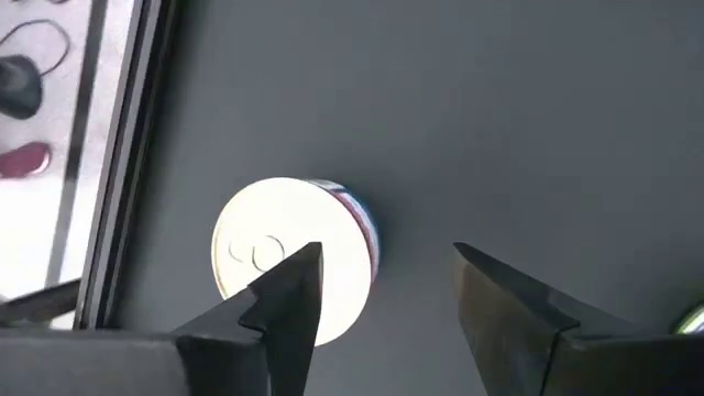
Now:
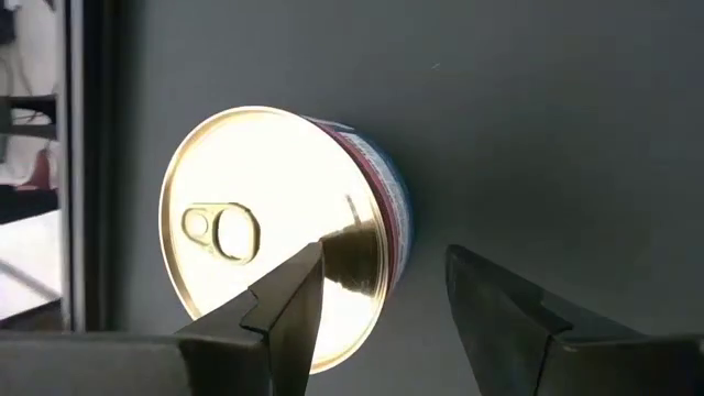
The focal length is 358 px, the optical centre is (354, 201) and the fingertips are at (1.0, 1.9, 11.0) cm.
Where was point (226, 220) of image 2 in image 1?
[261, 247]
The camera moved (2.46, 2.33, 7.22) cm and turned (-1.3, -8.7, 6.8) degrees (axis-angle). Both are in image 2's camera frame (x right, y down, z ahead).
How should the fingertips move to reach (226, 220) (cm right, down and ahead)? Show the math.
Match in image 1: (261, 247)
Lens distortion: small
Without the rotation = (261, 247) rotated by (1.3, 8.7, -6.8) degrees = (323, 245)
Disparity in x = 323 - 226 = 97 px
Pixels from centre = 323 - 354 = -31 px
Depth = (focal length * move right - pixels from centre * move ahead) / disparity = (358 * 2.46 - (-31) * 7.22) / 97 = (880.68 - (-223.82)) / 97 = 1104.5 / 97 = 11.4 cm
Right of the camera = (x - centre x) * depth / focal length = (226 - 354) * 11.4 / 358 = -4.1 cm
Down from the camera = (y - centre y) * depth / focal length = (220 - 201) * 11.4 / 358 = 0.6 cm
Offset = (right, down, depth) - fingertips = (-4.1, 0.6, 11.4) - (1.0, 1.9, 11.0) = (-5.1, -1.3, 0.4) cm
Between the fingers? no
